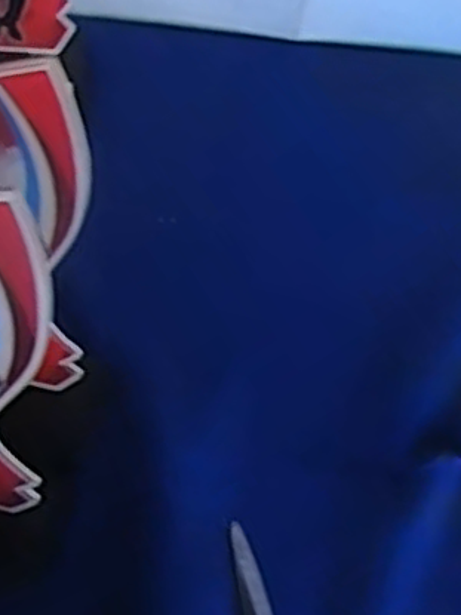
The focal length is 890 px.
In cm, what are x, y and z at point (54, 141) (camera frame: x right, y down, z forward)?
(-6.6, -6.2, 32.4)

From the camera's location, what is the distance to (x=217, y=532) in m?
0.519

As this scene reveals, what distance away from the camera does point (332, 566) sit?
0.519 m

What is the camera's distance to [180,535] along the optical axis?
514mm

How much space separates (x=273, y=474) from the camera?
54.0 centimetres

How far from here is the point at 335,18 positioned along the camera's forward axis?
28.63 inches

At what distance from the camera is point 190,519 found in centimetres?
51.9

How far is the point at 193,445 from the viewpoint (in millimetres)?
542

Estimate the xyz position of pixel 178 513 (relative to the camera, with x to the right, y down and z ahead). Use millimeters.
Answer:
(-31, 116, 519)

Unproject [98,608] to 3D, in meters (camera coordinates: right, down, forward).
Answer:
(-0.073, 0.162, 0.497)

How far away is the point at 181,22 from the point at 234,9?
0.046m

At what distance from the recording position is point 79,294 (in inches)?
21.95

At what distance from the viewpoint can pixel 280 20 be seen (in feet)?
2.407
